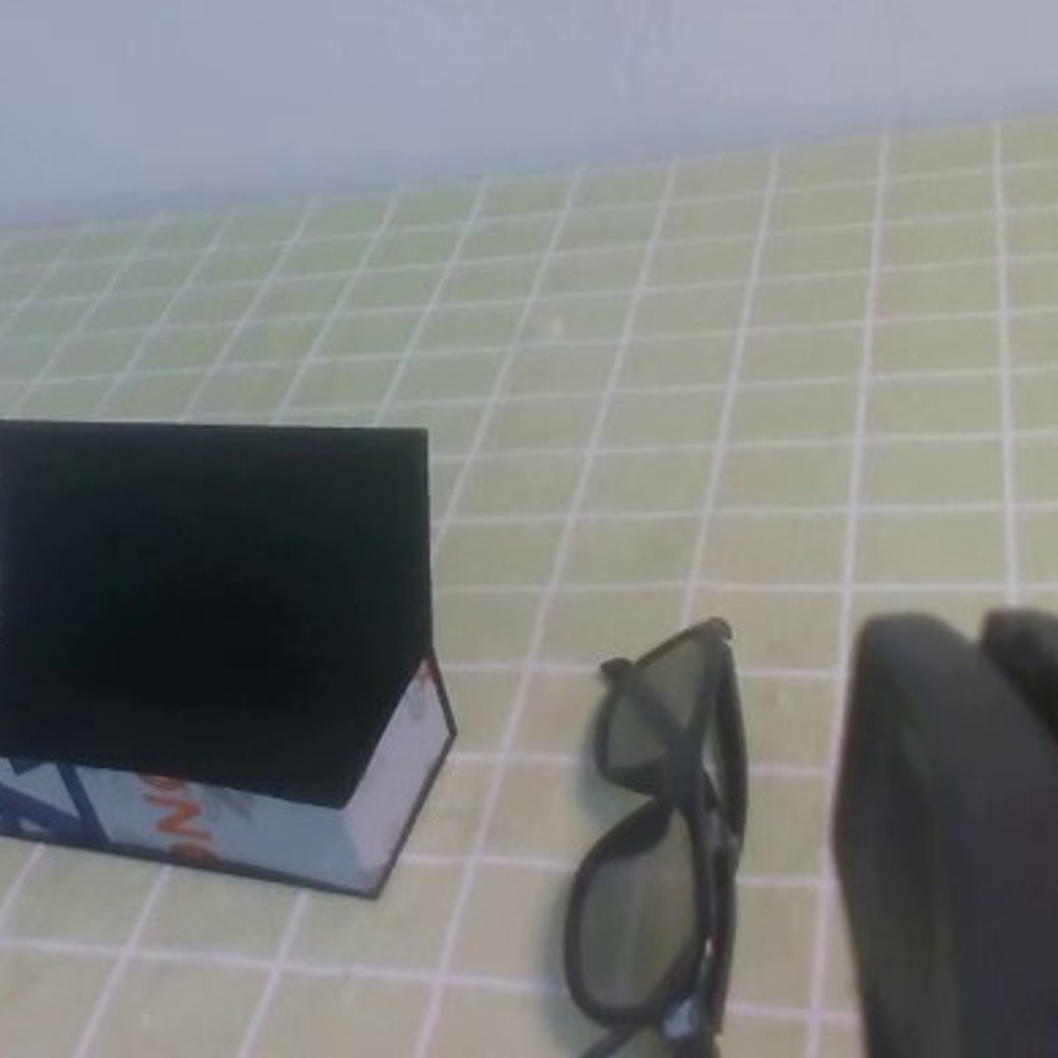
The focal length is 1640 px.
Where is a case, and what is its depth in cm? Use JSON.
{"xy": [207, 626], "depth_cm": 51.4}
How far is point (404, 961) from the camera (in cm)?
45.2
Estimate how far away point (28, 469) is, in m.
0.542
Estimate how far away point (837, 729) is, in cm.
48.0
